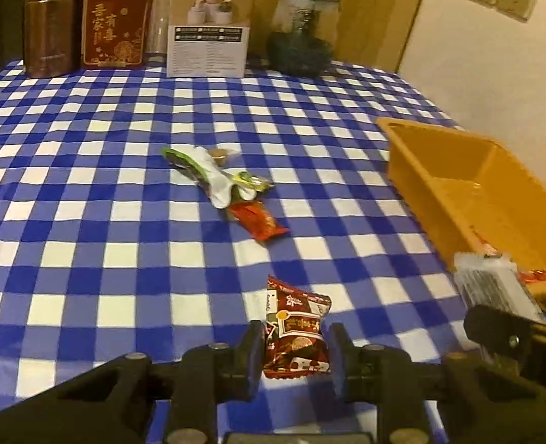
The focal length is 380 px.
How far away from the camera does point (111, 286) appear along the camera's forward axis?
0.863 ft

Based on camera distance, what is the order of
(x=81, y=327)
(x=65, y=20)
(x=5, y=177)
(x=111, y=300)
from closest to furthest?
(x=81, y=327), (x=111, y=300), (x=5, y=177), (x=65, y=20)

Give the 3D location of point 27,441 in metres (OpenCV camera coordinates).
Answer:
(-0.046, 0.039, 0.050)

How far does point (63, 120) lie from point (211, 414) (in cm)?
47.9

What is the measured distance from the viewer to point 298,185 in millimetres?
401

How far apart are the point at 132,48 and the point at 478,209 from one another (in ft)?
1.913

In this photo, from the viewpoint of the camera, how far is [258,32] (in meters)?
0.695

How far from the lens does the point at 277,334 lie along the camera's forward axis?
146mm

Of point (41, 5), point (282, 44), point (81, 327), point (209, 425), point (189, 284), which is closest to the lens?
point (209, 425)

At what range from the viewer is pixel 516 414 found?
0.056 meters

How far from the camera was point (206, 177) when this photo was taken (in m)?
0.356

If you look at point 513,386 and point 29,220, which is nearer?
point 513,386

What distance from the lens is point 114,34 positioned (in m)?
0.536

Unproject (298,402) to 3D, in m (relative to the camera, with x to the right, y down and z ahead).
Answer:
(0.015, 0.113, 0.219)

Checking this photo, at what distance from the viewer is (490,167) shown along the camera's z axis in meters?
0.462

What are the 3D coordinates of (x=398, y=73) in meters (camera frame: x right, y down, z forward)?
(0.294, -0.357, 0.824)

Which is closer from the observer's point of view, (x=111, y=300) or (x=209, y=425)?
(x=209, y=425)

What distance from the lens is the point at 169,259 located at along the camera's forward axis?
0.966 feet

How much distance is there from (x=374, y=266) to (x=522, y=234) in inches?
9.44

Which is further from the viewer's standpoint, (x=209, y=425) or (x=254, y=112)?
(x=254, y=112)

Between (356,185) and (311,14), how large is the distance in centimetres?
36.2

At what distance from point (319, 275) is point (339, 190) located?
13.1cm

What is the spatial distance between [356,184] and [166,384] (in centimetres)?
36.5
